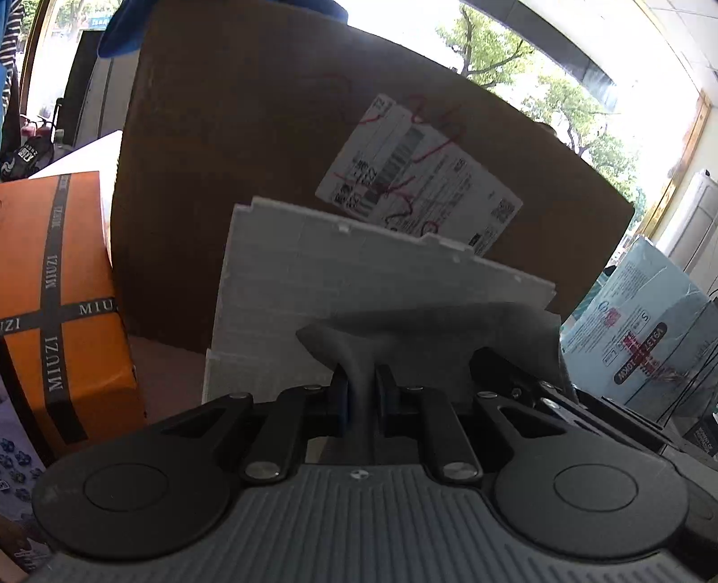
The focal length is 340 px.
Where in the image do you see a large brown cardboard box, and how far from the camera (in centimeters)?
(251, 148), 17.9 centimeters

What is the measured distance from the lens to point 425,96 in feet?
0.563

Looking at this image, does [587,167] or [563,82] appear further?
[563,82]

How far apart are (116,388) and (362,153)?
18.8 cm

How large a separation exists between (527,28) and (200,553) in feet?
13.154

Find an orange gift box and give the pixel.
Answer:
(59, 287)

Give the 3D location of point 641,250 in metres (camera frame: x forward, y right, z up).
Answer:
(0.384, 0.440, 0.068)

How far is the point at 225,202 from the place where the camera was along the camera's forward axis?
0.644 ft

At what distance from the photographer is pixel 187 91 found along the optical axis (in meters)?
0.151

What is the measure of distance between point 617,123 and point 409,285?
4074 mm

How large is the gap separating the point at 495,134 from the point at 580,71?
4014 mm

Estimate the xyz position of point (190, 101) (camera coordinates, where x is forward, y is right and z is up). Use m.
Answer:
(0.155, -0.099, 0.113)

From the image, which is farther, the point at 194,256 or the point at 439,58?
the point at 439,58

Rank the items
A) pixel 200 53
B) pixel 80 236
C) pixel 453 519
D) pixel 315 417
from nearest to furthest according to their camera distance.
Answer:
pixel 453 519 → pixel 315 417 → pixel 200 53 → pixel 80 236

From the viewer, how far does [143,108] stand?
15.0 cm

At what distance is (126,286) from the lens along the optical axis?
8.87 inches

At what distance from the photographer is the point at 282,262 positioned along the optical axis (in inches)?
5.63

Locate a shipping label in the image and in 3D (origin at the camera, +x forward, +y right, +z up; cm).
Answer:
[418, 180], at (20.3, 3.7, 7.2)

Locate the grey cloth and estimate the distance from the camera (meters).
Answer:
(449, 328), 0.179 meters

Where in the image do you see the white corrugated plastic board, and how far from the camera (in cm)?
(341,278), 15.5 cm

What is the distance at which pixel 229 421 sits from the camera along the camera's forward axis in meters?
0.077

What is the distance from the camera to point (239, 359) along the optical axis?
0.554 ft
